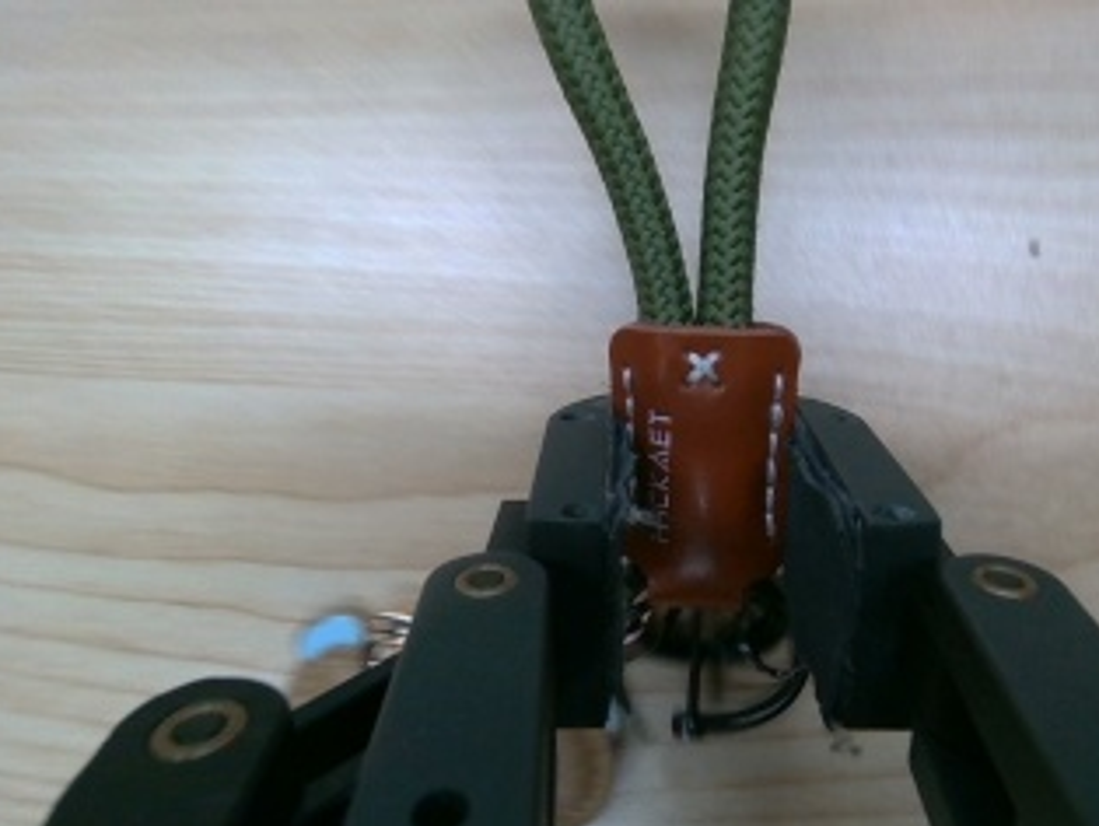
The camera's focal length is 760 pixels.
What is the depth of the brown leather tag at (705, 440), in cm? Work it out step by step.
Actual size ≈ 3.2 cm
Edges: (705, 327), (705, 607)
Size in the image = 607 − 327 = 280 px
Depth = focal length × actual size / size in the image = 760 × 3.2 / 280 = 8.7 cm
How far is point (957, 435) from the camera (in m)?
0.120
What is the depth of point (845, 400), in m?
0.122
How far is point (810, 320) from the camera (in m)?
0.122
